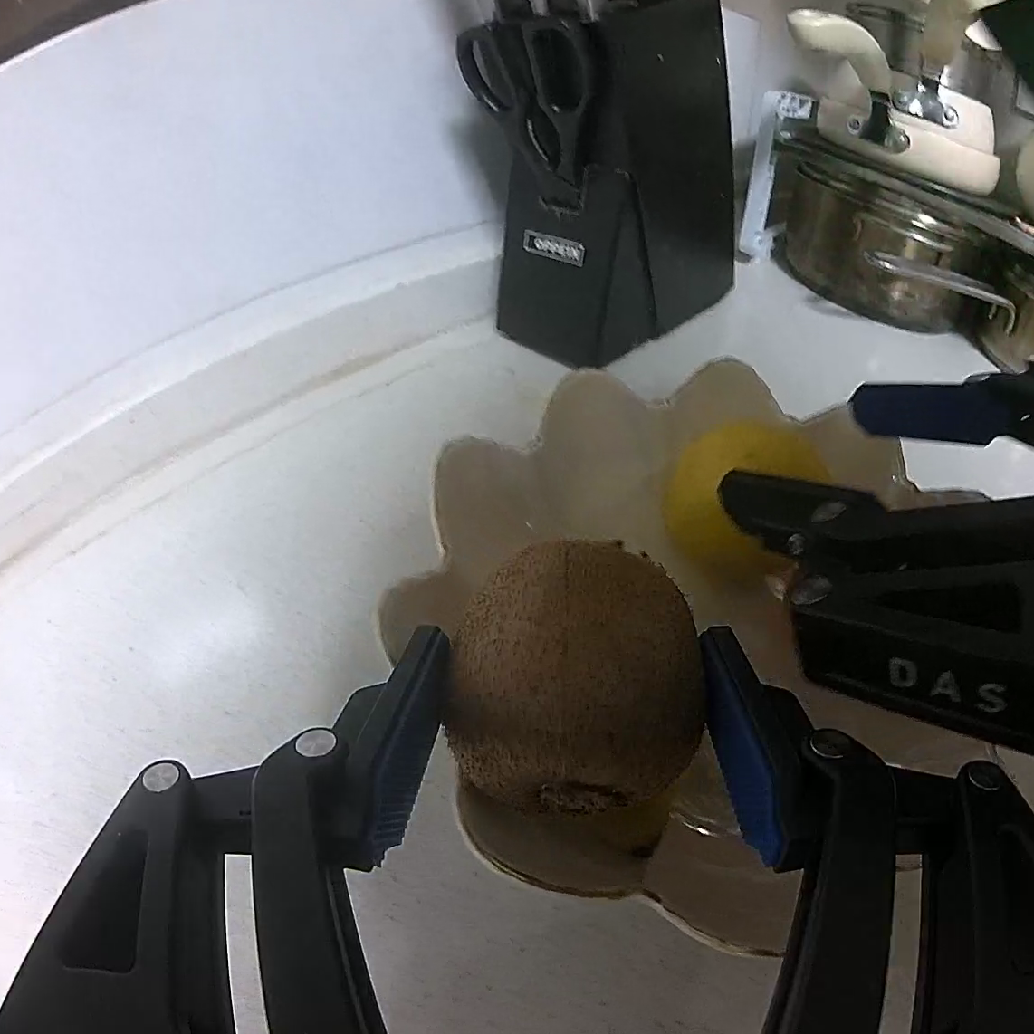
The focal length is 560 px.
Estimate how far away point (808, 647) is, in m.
0.087
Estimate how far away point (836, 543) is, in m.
0.100
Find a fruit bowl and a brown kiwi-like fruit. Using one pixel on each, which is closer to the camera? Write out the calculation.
Fruit bowl: pixel (601, 458), depth ≈ 20.3 cm
Brown kiwi-like fruit: pixel (576, 683), depth ≈ 9.2 cm
Compare the depths: 9.2 < 20.3
Answer: brown kiwi-like fruit
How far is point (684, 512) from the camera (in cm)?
18.5
